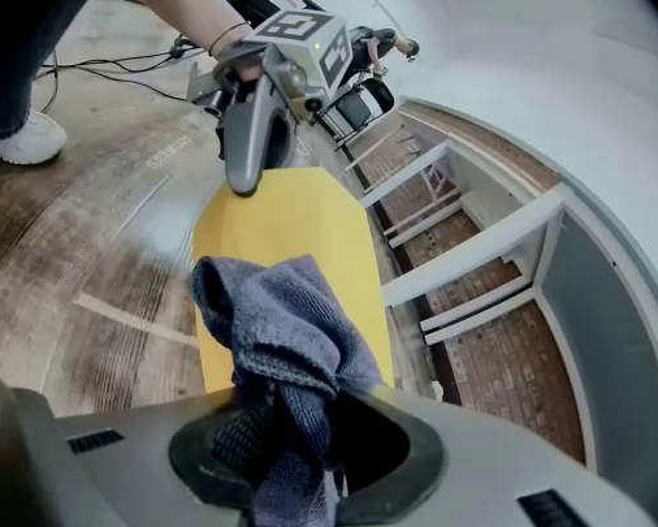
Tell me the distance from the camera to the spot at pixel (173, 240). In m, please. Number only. 0.236
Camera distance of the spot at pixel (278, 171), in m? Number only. 0.176
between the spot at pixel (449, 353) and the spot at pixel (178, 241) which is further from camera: spot at pixel (449, 353)
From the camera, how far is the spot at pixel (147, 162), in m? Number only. 0.250
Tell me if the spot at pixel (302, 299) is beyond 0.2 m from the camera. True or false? False.
